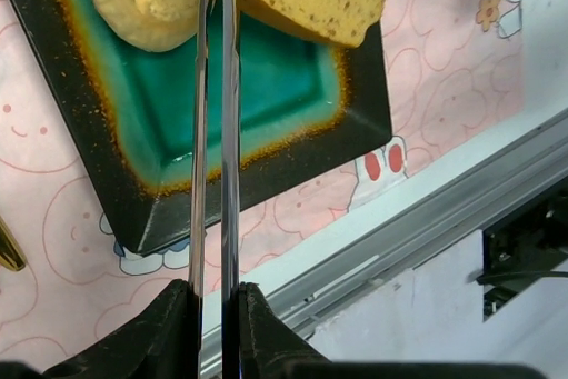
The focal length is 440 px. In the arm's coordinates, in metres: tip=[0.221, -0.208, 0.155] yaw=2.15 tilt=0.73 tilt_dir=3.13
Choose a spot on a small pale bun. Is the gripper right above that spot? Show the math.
Small pale bun: at (145, 6)
Going straight down, the gripper lands at: (129, 217)
Offset right in the image ≈ 0.007 m
Offset up in the image ≈ 0.105 m
Image right, in the arm's axes = (cos(yaw), sin(yaw)) = (cos(2.15), sin(2.15)) = (-0.547, 0.837)
Image up, in the arm's axes = (-sin(yaw), cos(yaw)) = (-0.837, -0.547)
Move = offset right × image right + offset up × image up = 0.007 × (-0.547, 0.837) + 0.105 × (-0.837, -0.547) = (-0.092, -0.052) m
Target = tip + move = (0.221, -0.208) + (-0.092, -0.052) = (0.129, -0.260) m
Length of the move = √((-0.092)² + (-0.052)²) = 0.106 m
Lined up (within 0.02 m)? 0.106 ≥ 0.02, so no
